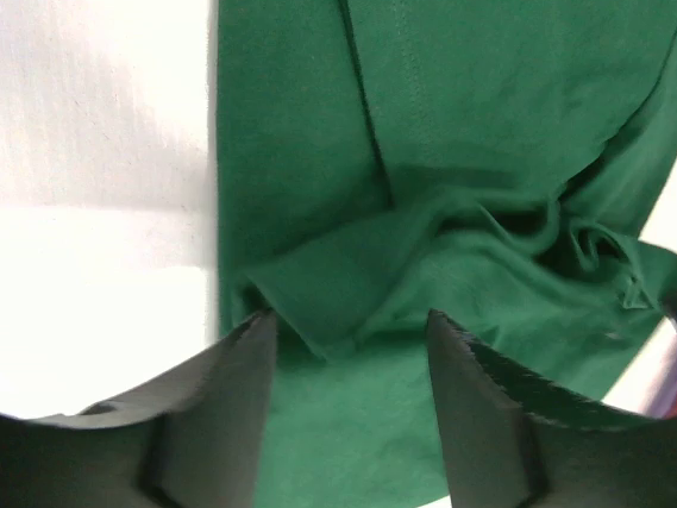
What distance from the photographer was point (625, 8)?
0.627 ft

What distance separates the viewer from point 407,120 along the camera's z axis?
0.17 metres

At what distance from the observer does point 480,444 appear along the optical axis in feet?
0.28

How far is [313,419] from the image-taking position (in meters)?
0.19

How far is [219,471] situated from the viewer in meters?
0.09

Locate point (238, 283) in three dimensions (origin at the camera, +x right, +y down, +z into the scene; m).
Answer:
(-0.035, 0.010, 0.163)

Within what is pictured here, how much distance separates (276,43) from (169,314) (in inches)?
3.83

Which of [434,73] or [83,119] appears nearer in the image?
[83,119]

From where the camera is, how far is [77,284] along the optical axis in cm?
14.9

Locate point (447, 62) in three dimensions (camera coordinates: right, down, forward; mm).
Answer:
(38, -66, 162)

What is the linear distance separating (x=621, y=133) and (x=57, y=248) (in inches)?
9.66

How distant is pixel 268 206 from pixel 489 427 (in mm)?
106

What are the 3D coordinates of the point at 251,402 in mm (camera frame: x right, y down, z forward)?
(-21, 37, 114)

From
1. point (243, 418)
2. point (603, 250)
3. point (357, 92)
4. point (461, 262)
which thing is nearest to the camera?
point (243, 418)

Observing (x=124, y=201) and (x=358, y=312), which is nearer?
(x=124, y=201)

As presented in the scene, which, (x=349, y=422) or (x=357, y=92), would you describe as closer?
(x=357, y=92)

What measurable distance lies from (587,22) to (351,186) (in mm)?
118

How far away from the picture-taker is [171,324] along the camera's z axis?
16.9 centimetres

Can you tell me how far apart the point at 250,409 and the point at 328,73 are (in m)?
0.10

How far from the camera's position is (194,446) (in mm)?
76

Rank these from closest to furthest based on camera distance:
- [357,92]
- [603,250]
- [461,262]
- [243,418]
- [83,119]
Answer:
[243,418]
[83,119]
[357,92]
[461,262]
[603,250]

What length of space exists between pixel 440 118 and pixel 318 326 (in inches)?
3.47

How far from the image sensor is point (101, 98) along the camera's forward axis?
13.2 centimetres
